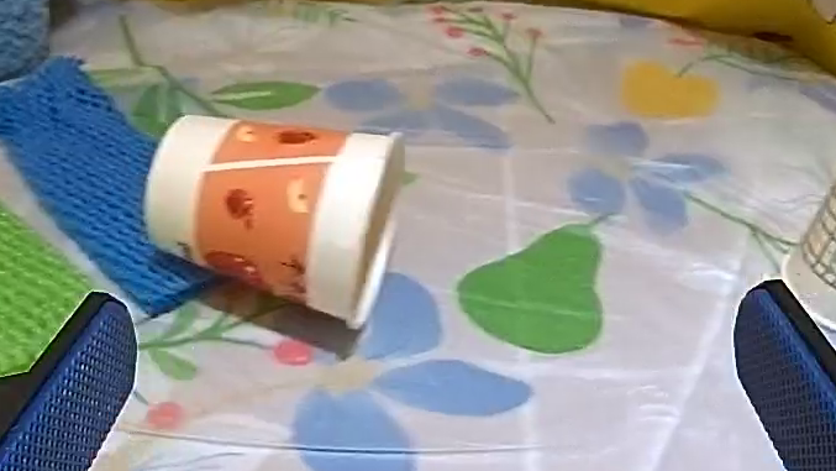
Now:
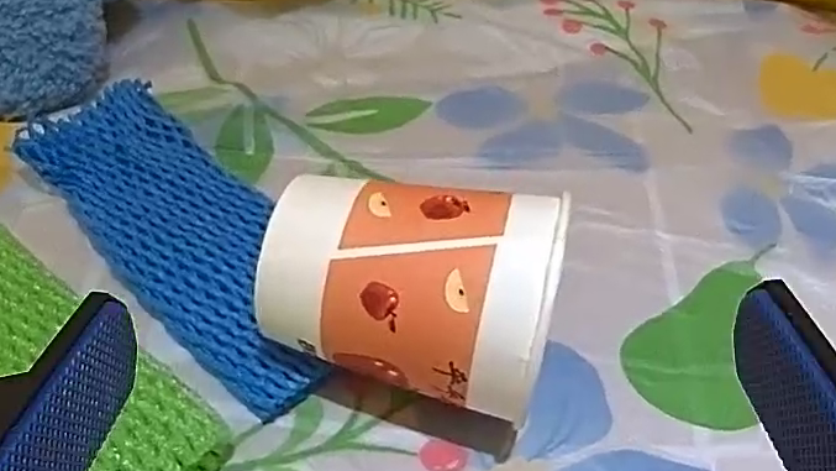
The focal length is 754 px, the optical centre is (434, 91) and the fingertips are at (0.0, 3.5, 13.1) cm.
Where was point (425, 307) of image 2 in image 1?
[274, 209]
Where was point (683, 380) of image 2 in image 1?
[512, 311]
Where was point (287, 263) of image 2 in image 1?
[170, 178]
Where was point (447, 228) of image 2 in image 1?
[296, 150]
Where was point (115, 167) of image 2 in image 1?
[48, 123]
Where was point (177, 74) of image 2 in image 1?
[107, 57]
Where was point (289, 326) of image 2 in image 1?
[171, 232]
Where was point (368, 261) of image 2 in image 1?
[232, 173]
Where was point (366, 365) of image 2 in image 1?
[229, 263]
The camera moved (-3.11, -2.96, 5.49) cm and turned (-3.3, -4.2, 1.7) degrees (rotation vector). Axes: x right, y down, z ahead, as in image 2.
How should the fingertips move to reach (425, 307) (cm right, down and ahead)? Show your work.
Match in image 1: (274, 209)
Lens distortion: small
Without the rotation = (274, 209) rotated by (3.3, 4.2, -1.7) degrees = (335, 167)
Disparity in y = 167 - 307 = -140 px
Pixels from centre = 167 - 91 = 76 px
Depth = (focal length × move down - pixels from centre × move ahead) / disparity = (754 × (-2.96) - 76 × 5.49) / (-140) = (-2231.84 - 417.24) / (-140) = -2649.08 / (-140) = 18.9 cm
Right of the camera ≈ -0.2 cm
Down from the camera ≈ 5.6 cm
From the fingertips = (right, down, depth) - fingertips = (-0.2, 5.6, 18.9) - (0.0, 3.5, 13.1) = (-0.2, 2.1, 5.8) cm
If I closed now, would that point be between the fingertips? no
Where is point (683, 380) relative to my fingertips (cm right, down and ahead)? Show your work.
Match in image 1: (512, 311)
Lens distortion: too large to triangulate
Depth ≈ 23.2 cm
Right of the camera ≈ 8.4 cm
Down from the camera ≈ 9.8 cm
From the fingertips = (right, down, depth) - fingertips = (8.4, 9.8, 23.2) - (0.0, 3.5, 13.1) = (8.4, 6.3, 10.1) cm
If I closed now, would that point be between the fingertips? no
